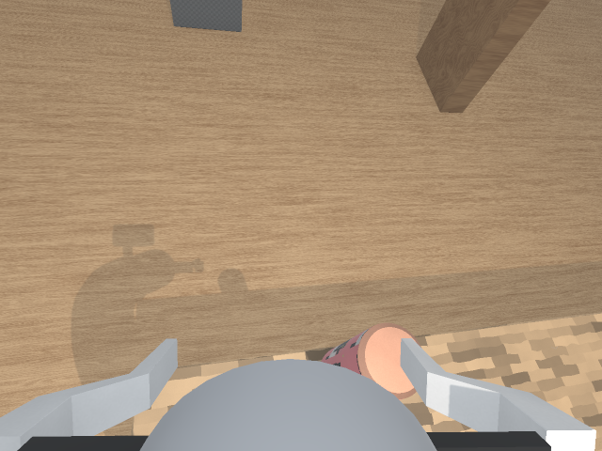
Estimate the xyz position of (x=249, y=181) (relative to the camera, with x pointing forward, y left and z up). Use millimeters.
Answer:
(1324, 203, 173)

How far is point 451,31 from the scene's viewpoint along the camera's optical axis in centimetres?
161.7

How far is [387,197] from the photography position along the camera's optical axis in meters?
1.410

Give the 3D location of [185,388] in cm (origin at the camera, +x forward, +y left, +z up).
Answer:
(32.8, 11.3, -16.0)

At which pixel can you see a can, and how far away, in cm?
(376,357), 24.2 cm

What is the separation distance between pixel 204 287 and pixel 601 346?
97.0 cm

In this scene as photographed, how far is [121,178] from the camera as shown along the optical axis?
123.2 cm

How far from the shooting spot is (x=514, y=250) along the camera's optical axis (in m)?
1.399

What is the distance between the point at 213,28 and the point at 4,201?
122.7cm

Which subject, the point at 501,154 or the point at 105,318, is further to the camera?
the point at 501,154

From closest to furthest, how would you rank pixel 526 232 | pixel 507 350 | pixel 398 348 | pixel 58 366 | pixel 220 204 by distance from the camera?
pixel 398 348 → pixel 507 350 → pixel 58 366 → pixel 220 204 → pixel 526 232

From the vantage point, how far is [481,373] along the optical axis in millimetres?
387

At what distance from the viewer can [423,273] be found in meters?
1.270

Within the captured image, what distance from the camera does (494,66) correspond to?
1513 mm

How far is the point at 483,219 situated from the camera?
1.448 meters

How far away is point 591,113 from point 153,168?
242.5 cm

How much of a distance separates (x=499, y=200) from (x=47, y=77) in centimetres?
201.4

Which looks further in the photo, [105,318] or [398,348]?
[105,318]
